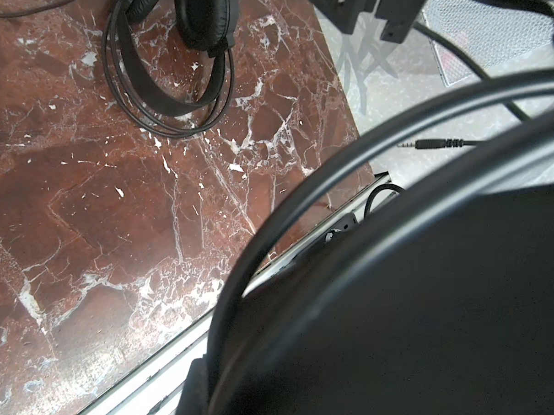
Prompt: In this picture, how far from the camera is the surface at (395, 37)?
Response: 7.6 in

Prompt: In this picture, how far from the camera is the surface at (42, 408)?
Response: 10.1 in

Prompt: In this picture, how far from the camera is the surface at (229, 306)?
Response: 3.3 in

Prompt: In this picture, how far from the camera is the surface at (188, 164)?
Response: 16.5 in

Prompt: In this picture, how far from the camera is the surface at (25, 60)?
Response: 11.2 in

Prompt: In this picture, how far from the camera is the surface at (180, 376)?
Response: 14.3 in

